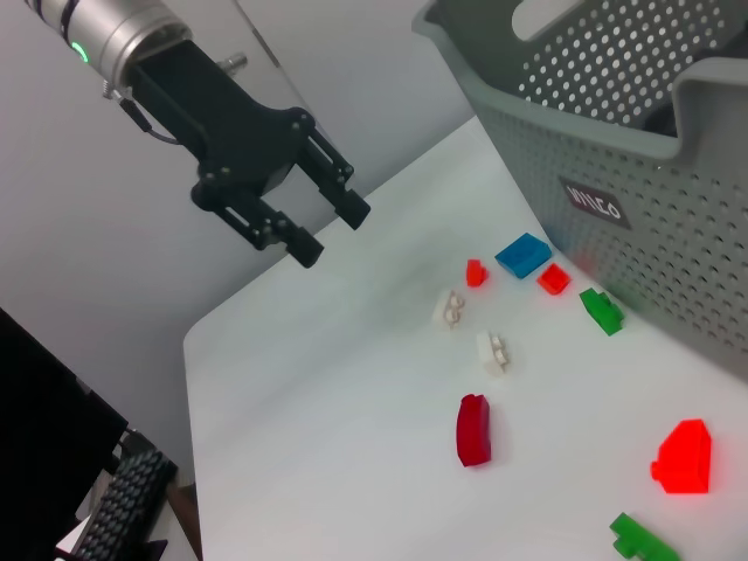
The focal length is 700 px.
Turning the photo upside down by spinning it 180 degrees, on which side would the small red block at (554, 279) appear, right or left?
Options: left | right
left
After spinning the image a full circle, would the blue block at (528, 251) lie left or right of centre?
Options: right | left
right
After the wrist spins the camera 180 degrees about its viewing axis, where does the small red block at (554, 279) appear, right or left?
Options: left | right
left
